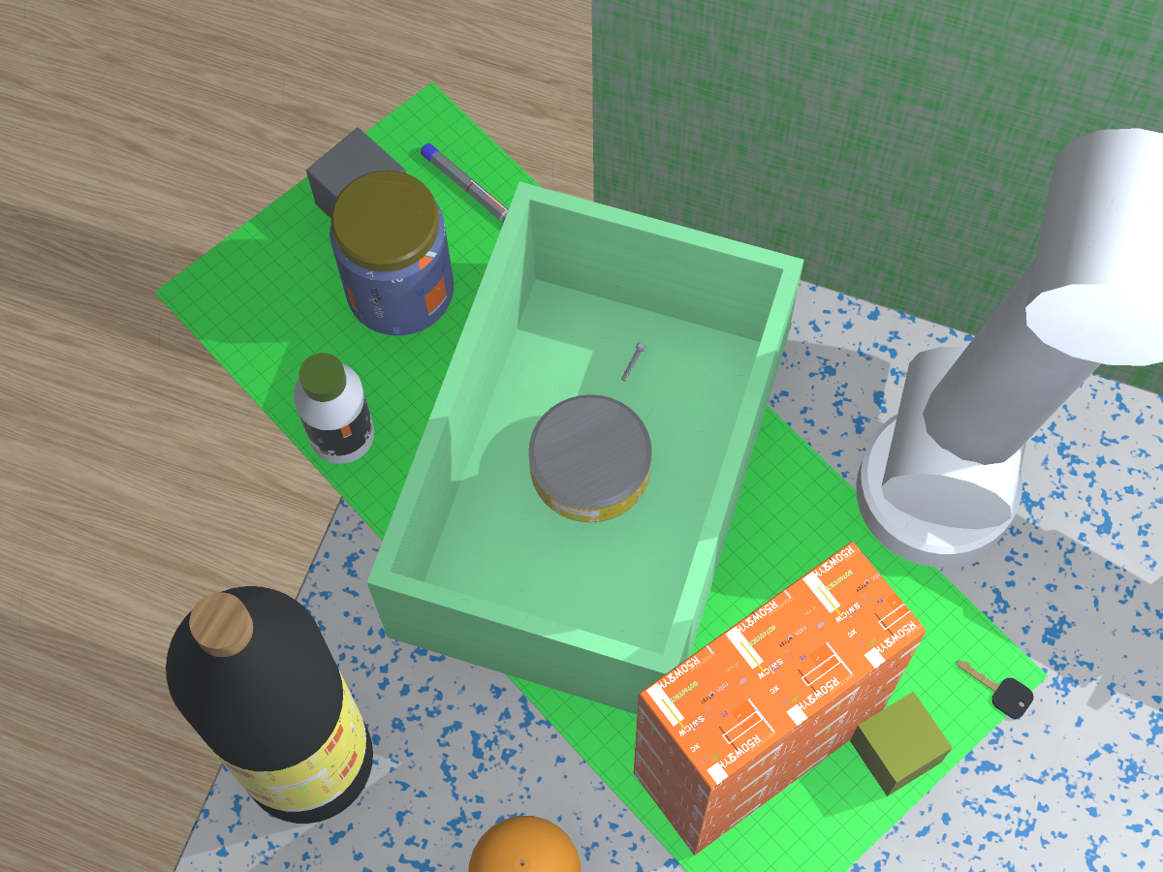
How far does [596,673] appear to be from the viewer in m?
1.198

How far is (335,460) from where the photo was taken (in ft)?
4.354

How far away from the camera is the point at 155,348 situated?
2360mm

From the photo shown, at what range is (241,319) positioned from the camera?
1377 millimetres

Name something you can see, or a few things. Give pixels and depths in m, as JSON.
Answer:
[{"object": "bottle", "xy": [270, 702], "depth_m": 1.010}, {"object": "key", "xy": [1004, 693], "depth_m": 1.260}]

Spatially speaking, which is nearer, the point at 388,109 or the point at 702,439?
the point at 702,439

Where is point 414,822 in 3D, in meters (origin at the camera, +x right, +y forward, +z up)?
(-0.110, 1.236, -0.253)

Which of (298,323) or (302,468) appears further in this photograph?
(302,468)

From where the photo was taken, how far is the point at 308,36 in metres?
2.536

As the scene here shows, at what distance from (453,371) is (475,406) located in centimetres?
7.3

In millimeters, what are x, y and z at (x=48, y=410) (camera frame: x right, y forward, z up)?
(-658, 2329, 32)

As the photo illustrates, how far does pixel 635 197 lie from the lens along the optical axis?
6.275ft

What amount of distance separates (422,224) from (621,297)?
170 millimetres

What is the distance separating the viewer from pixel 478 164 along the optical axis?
4.674 ft

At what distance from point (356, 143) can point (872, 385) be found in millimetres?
414

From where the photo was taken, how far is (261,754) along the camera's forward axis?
3.457 ft

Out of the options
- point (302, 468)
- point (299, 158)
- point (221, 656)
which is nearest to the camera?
point (221, 656)

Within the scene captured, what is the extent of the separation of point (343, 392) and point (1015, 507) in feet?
1.510
